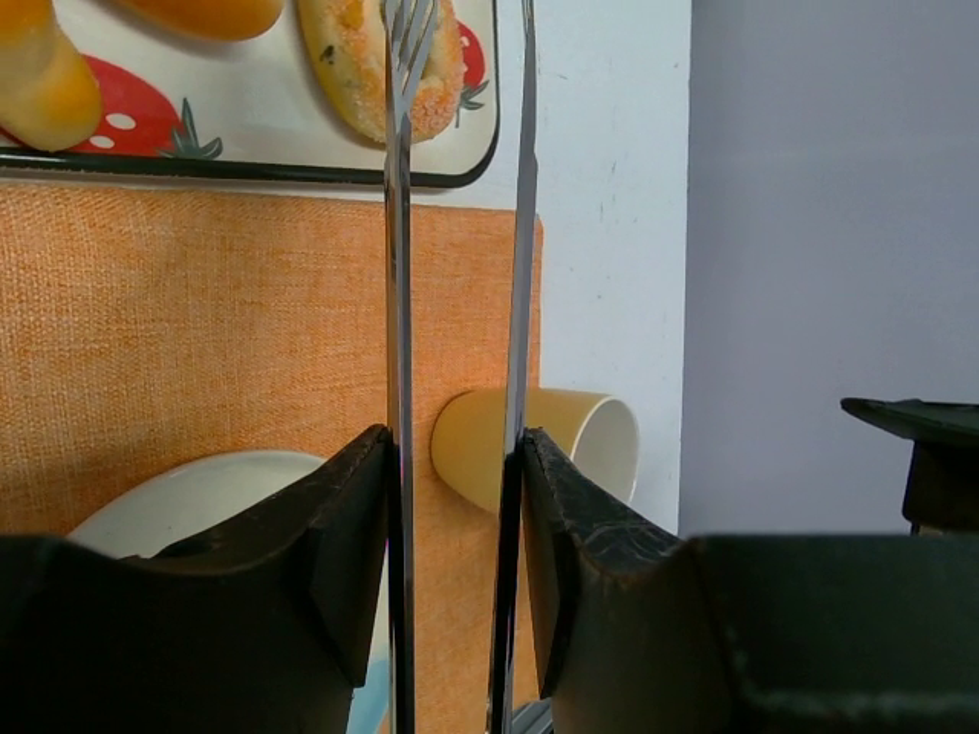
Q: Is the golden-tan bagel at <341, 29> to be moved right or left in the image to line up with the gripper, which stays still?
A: Right.
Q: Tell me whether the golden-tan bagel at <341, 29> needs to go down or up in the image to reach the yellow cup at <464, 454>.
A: Down.
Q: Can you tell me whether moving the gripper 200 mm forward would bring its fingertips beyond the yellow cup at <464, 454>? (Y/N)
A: Y.
